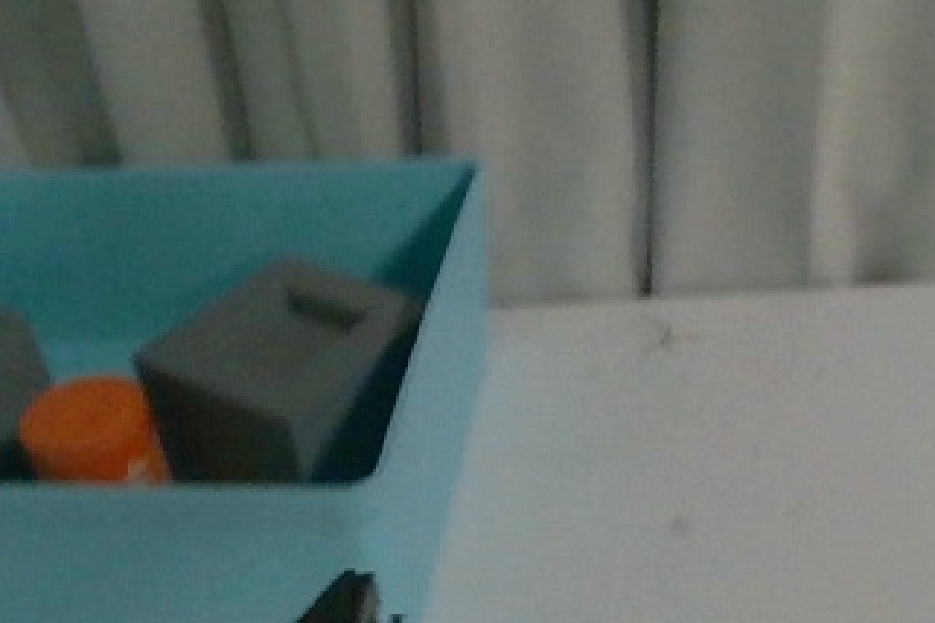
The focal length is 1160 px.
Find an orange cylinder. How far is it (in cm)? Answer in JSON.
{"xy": [85, 429], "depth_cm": 44.3}
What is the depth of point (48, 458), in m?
0.435
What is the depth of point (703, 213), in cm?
59.5
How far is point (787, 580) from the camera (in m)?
0.456
